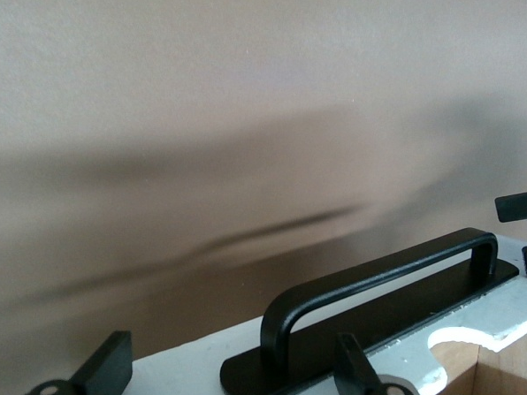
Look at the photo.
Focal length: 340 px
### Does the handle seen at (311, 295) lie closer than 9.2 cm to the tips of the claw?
yes

